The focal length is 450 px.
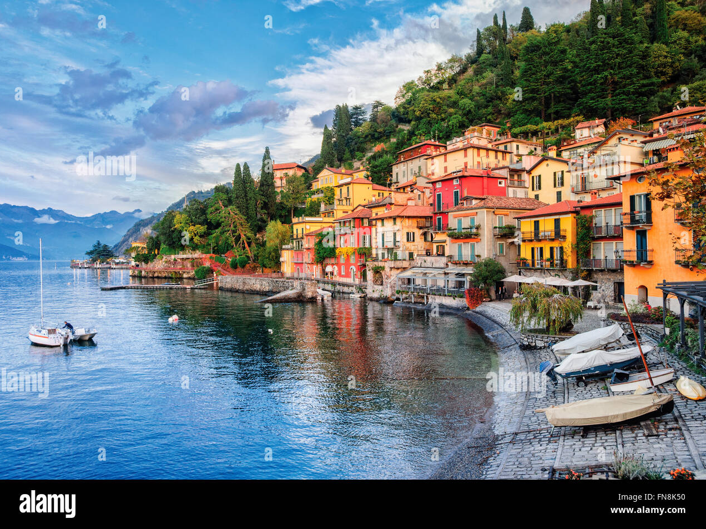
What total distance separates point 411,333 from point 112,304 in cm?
4679

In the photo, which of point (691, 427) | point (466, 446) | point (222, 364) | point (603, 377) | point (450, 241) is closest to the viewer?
point (691, 427)

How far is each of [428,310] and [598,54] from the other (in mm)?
45816

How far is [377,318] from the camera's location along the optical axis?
145ft

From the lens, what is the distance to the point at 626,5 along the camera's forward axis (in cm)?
6830

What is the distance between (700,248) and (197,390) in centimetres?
2389

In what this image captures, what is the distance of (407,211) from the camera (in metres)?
58.0

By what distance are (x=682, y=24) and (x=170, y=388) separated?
85184 mm

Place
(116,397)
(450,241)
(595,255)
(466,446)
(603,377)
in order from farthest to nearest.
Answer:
(450,241) → (595,255) → (116,397) → (603,377) → (466,446)

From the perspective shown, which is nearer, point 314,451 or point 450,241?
point 314,451

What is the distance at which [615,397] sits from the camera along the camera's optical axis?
13.5 metres

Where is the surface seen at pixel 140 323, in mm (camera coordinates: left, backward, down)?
(21774, -45755, 6064)

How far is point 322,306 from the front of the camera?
56.5 m

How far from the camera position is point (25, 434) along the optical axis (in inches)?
730

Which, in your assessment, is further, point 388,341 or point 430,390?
point 388,341

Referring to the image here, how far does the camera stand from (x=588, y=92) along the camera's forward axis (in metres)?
64.2

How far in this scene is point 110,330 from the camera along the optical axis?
42097 mm

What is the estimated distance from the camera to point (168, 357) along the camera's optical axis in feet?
102

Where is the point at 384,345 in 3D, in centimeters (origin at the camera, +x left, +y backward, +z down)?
(-230, -3219, 582)

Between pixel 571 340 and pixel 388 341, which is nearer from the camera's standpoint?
pixel 571 340

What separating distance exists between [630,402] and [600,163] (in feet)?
120

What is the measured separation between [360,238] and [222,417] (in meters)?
47.6

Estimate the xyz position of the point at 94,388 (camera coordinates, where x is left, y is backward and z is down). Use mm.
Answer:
(14154, -24436, 6827)
